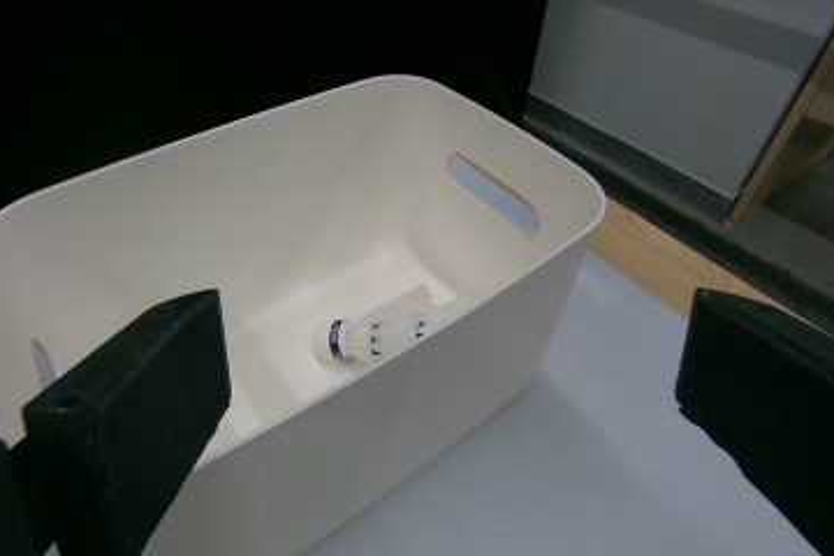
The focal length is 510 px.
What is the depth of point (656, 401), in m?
0.32
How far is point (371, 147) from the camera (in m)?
0.34
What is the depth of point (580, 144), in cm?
157.7
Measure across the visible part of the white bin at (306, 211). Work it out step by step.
Real span: about 22.1 cm
Edges: (232, 123), (365, 505)
Span in the image = sqrt((365 - 232)^2 + (505 - 123)^2) = 404 px
